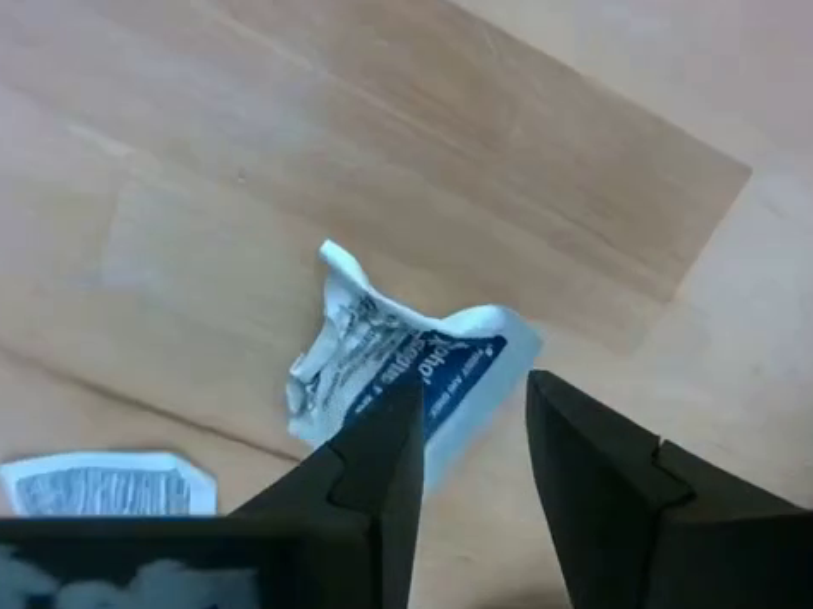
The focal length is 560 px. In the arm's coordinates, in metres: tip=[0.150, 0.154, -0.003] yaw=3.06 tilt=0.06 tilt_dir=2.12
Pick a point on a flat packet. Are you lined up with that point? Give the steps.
Flat packet: at (105, 486)
Spot straight below the gripper: (485, 378)
Offset right in the picture ~ -0.081 m
Offset up in the picture ~ -0.023 m
Picture right, in the arm's axes = (cos(yaw), sin(yaw)) = (cos(3.06), sin(3.06)) = (-0.997, 0.082)
Picture up, in the arm's axes = (-sin(yaw), cos(yaw)) = (-0.082, -0.997)
Move = offset right * picture right + offset up * picture up = -0.081 * (-0.997, 0.082) + (-0.023) * (-0.082, -0.997) = (0.083, 0.016) m
Goal = tip + move = (0.150, 0.154) + (0.083, 0.016) = (0.233, 0.170) m
Length of the move = sqrt(0.083**2 + 0.016**2) = 0.085 m
Lined up (within 0.02 m)? 0.085 >= 0.02, so no
